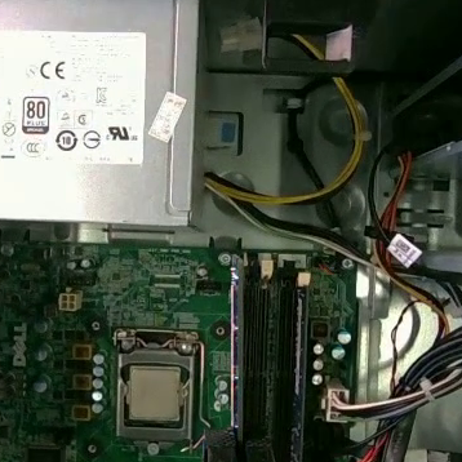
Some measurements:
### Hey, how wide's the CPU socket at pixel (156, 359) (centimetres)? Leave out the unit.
4.5

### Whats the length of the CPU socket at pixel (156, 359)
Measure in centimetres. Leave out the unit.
6.5

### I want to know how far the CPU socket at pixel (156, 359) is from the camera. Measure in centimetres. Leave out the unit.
30.2

